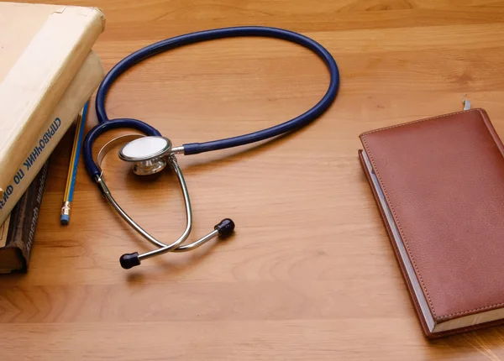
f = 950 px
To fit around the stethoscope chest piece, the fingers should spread 4.3 cm.
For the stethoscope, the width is 17.7 cm.
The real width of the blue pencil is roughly 0.6 cm.
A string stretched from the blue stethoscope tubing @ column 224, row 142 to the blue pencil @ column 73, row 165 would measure 13.2 cm.
